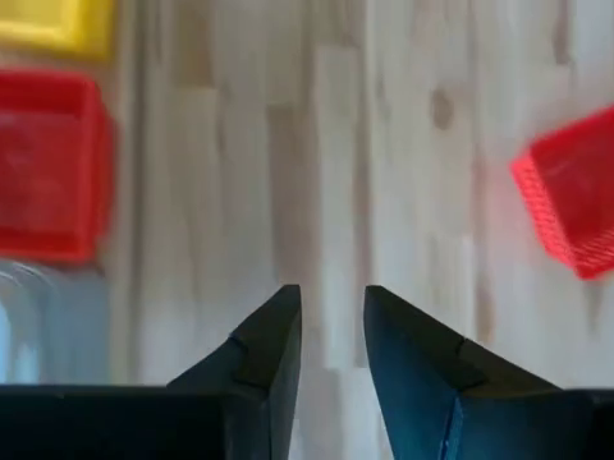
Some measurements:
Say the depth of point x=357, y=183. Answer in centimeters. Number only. 36.1
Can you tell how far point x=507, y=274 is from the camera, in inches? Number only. 14.4
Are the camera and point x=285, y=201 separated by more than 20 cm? yes
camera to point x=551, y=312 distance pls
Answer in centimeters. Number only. 36.8
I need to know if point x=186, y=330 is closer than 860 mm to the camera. yes
